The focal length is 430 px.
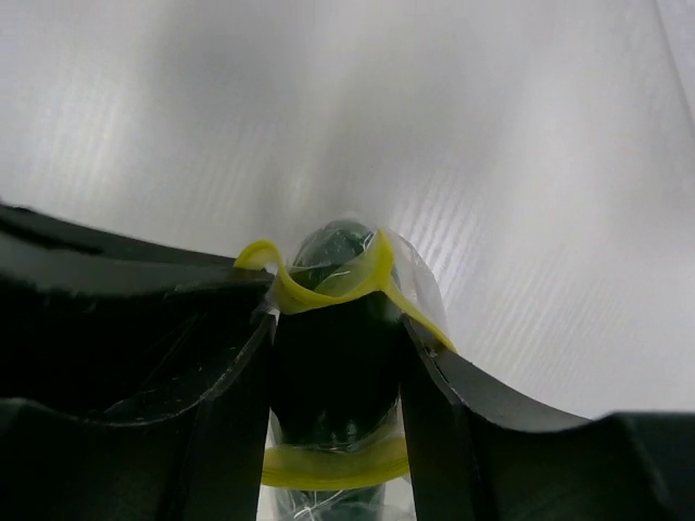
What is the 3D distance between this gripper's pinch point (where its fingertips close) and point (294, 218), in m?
0.070

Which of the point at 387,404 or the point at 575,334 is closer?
the point at 387,404

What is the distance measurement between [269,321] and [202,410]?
6.3cm

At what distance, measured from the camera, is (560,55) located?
19.0cm

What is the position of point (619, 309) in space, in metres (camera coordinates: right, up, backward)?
(0.139, -0.023, -0.215)

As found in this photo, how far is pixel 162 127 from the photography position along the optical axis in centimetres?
19.1

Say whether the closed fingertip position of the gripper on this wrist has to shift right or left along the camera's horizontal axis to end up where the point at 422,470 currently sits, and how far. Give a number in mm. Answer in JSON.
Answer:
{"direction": "right", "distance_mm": 22}

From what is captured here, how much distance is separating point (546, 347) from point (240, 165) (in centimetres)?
17.7

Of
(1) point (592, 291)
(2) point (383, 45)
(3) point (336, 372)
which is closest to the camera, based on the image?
(3) point (336, 372)

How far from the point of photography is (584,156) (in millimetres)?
199

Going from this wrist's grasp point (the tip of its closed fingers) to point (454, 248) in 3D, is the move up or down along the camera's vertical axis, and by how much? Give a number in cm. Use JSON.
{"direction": "up", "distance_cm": 2.8}

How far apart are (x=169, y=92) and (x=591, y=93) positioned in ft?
0.628

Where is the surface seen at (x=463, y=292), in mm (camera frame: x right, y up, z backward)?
(57, -14, -211)

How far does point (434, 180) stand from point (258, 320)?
0.364 feet

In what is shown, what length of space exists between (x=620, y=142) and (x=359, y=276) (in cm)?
16.1

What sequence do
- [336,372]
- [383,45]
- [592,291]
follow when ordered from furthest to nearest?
[592,291] > [383,45] > [336,372]

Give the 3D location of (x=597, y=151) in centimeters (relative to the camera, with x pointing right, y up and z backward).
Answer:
(11.8, 5.3, -19.9)

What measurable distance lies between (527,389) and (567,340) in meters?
0.033

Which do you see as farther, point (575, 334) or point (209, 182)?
point (575, 334)

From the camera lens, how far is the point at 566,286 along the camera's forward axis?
212 mm

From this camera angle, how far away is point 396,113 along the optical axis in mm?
193

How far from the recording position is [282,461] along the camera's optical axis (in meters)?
0.127

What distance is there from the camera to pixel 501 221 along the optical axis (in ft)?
0.670

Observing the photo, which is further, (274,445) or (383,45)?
(383,45)

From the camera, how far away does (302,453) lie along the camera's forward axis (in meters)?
0.126

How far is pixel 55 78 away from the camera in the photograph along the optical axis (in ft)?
0.609

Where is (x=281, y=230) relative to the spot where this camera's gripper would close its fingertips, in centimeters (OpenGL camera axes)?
(-2.7, 3.6, -5.3)
